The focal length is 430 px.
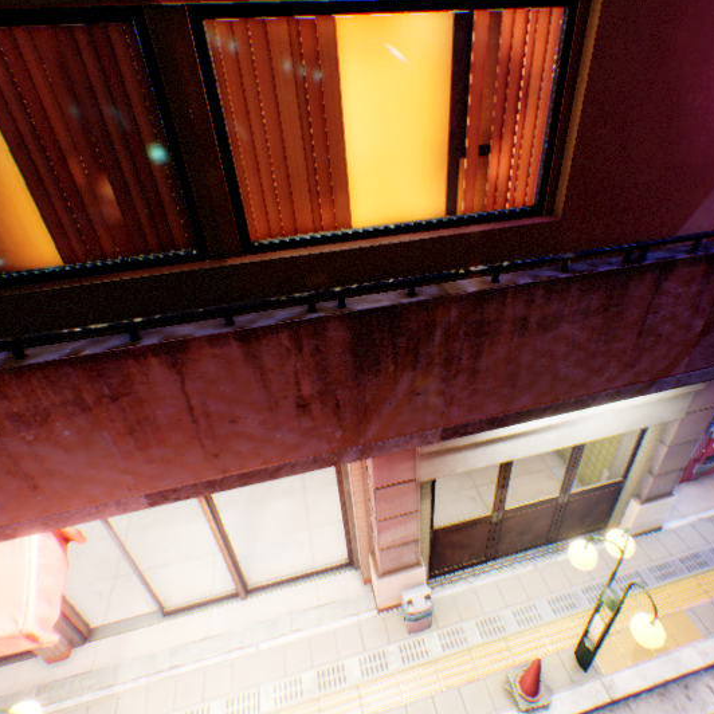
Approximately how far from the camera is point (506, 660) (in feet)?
18.4

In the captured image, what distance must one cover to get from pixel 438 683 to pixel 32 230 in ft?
21.5

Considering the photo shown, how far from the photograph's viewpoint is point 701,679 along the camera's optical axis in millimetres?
5403

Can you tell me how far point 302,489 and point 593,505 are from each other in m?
4.85

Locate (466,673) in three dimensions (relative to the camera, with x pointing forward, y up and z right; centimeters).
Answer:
(556, -399, 140)

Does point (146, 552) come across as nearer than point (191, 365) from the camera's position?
No

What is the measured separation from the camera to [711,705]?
5.20 metres

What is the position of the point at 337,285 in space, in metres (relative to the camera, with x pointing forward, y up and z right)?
(3.72, 0.63, -0.16)

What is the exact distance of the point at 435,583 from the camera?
21.1ft

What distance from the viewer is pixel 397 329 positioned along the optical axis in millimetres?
2493

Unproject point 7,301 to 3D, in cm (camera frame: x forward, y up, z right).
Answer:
(327, 42, -255)

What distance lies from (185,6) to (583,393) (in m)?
3.72

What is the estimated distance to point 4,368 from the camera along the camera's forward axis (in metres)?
2.15

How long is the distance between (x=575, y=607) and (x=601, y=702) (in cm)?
106

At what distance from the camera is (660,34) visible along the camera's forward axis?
307 centimetres

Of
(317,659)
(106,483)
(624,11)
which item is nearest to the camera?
(106,483)

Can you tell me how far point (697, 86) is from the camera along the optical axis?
335 centimetres

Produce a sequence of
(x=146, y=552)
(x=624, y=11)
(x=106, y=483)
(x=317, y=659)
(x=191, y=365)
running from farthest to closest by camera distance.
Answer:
(x=146, y=552) > (x=317, y=659) > (x=624, y=11) > (x=106, y=483) > (x=191, y=365)

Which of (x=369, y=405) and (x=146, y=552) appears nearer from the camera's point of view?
(x=369, y=405)

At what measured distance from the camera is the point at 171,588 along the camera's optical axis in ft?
22.3

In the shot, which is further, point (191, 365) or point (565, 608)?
point (565, 608)

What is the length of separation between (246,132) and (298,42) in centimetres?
73

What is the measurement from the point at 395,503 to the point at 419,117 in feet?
13.2
